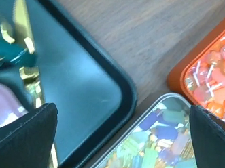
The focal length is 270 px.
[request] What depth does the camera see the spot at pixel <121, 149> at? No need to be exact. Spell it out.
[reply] thirty-three centimetres
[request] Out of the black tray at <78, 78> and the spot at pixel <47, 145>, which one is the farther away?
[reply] the black tray at <78, 78>
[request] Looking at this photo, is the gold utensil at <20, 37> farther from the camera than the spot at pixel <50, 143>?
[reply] yes
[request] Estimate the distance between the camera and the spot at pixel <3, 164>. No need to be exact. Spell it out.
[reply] nine centimetres
